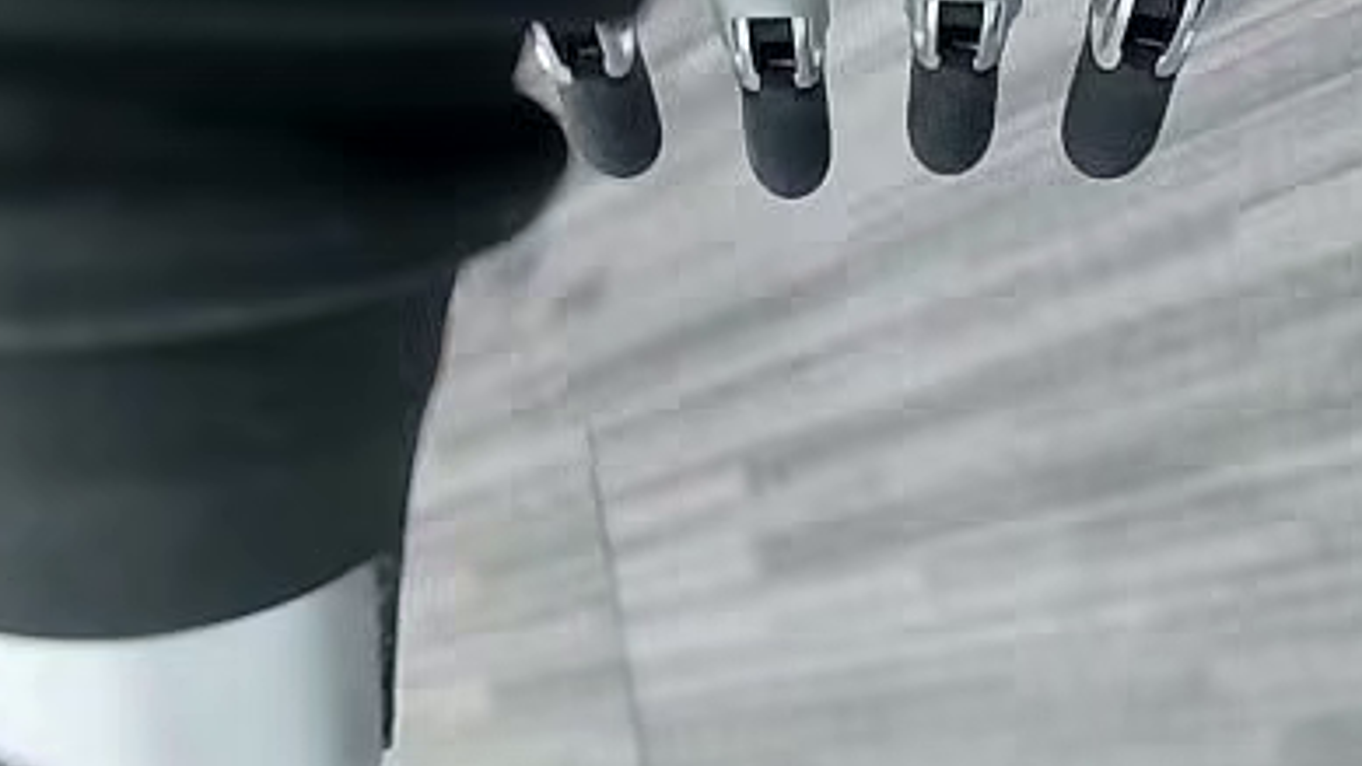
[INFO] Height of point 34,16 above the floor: 63.7 cm
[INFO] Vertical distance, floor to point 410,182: 61.6 cm
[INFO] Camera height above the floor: 66.1 cm
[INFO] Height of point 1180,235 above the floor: 0.0 cm
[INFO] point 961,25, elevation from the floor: 51.4 cm
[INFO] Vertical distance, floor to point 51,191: 63.4 cm
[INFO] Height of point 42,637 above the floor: 61.1 cm
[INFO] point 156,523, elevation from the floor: 61.7 cm
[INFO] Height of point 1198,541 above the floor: 0.0 cm
